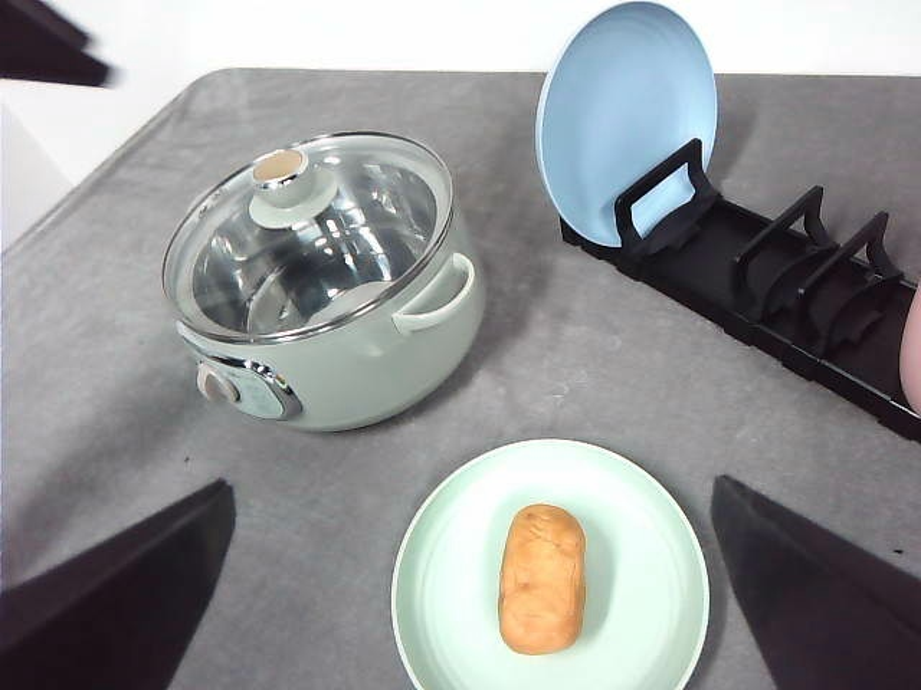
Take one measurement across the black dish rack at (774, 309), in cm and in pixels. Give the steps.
Actual size ≈ 13.0 cm
Edge pixels: (737, 336), (822, 190)
Size in the image = √((822 − 737)² + (336 − 190)²) = 169 px
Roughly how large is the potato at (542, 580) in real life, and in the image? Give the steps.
Actual size ≈ 8.6 cm
Edge pixels: (538, 653), (547, 505)
Size in the image = √((547 − 538)² + (653 − 505)²) = 148 px
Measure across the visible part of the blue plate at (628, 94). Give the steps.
Actual size ≈ 18.8 cm
Edge pixels: (547, 186), (701, 43)
Size in the image = √((701 − 547)² + (186 − 43)²) = 210 px
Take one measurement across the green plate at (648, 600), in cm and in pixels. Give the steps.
Actual size ≈ 19.8 cm
Edge pixels: (396, 564), (704, 564)
Size in the image = 704 − 396 = 308 px
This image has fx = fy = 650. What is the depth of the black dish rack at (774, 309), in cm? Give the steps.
Depth = focal length × actual size / size in the image = 650 × 13.0 / 169 = 50.0 cm
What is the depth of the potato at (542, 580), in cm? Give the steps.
Depth = focal length × actual size / size in the image = 650 × 8.6 / 148 = 37.8 cm
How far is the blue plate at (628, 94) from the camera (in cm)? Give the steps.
Depth = focal length × actual size / size in the image = 650 × 18.8 / 210 = 58.2 cm
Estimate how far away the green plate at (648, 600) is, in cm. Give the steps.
Depth = focal length × actual size / size in the image = 650 × 19.8 / 308 = 41.8 cm
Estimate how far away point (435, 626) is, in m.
0.426
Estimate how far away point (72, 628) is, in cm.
7.3
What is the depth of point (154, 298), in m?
0.721
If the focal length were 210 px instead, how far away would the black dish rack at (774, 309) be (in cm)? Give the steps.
Depth = focal length × actual size / size in the image = 210 × 13.0 / 169 = 16.2 cm
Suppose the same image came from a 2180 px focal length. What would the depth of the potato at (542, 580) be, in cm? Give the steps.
Depth = focal length × actual size / size in the image = 2180 × 8.6 / 148 = 126.7 cm
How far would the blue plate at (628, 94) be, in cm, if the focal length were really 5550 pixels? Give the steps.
Depth = focal length × actual size / size in the image = 5550 × 18.8 / 210 = 496.9 cm
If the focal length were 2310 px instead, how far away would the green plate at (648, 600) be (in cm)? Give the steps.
Depth = focal length × actual size / size in the image = 2310 × 19.8 / 308 = 148.5 cm
